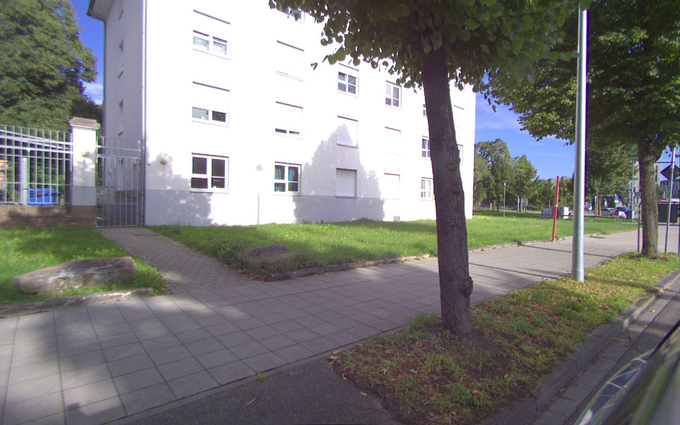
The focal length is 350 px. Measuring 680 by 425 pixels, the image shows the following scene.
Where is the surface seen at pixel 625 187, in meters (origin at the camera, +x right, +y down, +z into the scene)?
(32.58, -2.32, 39.46)

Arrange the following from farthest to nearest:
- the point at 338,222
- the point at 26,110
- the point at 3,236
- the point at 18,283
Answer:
1. the point at 26,110
2. the point at 338,222
3. the point at 3,236
4. the point at 18,283

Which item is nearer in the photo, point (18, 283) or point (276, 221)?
point (18, 283)

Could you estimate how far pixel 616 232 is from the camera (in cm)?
1993

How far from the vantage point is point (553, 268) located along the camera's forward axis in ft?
25.7

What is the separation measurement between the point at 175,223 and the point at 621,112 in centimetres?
1462

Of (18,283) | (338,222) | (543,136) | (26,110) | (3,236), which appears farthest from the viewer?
(26,110)

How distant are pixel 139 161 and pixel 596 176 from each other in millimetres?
47046

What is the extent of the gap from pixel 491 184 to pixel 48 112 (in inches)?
2261

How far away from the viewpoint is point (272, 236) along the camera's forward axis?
11.0m

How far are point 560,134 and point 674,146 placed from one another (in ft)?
10.2

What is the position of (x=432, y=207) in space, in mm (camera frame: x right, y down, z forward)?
(6700, -41, 24290)

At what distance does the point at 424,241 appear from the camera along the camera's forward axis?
10.6m

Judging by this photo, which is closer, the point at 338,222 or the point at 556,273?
the point at 556,273

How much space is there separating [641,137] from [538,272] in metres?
5.92

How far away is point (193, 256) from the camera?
306 inches

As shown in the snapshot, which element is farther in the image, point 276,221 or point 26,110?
point 26,110

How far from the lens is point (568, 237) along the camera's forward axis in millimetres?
15290

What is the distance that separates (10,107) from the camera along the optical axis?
2263cm

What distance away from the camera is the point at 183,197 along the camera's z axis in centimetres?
1363

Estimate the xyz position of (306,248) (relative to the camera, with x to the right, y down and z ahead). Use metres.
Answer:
(-0.69, 0.91, 8.32)

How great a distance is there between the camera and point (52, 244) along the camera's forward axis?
768 centimetres

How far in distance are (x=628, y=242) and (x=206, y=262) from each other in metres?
16.3
